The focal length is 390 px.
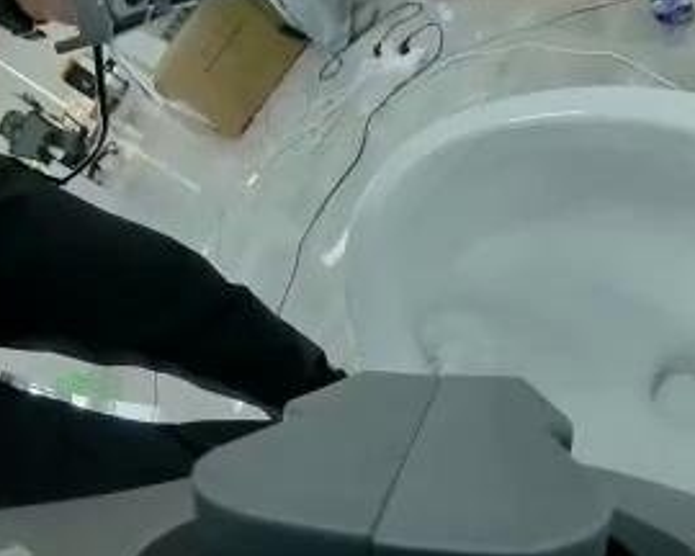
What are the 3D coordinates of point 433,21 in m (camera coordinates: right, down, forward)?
(0.258, -0.858, 1.128)

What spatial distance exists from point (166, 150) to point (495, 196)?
2.583 meters

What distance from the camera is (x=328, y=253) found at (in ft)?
3.409

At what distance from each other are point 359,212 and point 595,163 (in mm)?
233

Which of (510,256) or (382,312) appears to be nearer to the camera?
(382,312)

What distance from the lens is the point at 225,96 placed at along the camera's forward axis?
5.218ft

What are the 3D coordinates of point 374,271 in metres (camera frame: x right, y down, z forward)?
(0.025, -0.006, 0.366)

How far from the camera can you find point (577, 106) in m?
0.263

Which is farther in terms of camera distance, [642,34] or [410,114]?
[410,114]

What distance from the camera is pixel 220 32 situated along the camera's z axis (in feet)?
4.762

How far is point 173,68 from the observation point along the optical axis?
144.6 centimetres

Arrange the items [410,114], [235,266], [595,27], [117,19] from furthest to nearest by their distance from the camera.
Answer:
[235,266] > [410,114] > [595,27] > [117,19]

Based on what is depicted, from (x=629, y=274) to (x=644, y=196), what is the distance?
0.307ft

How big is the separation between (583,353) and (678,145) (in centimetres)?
25.7

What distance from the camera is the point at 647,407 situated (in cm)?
34.8

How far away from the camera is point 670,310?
317 mm

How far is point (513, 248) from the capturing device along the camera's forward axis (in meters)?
0.396

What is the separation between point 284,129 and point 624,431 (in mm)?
1438

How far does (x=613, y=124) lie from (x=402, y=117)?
871 mm

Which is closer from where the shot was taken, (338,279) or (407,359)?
(407,359)

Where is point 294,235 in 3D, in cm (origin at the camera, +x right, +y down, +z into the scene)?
(-15.8, -12.5, 116.2)

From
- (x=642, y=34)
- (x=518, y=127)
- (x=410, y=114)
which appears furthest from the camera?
(x=410, y=114)

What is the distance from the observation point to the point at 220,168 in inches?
67.27
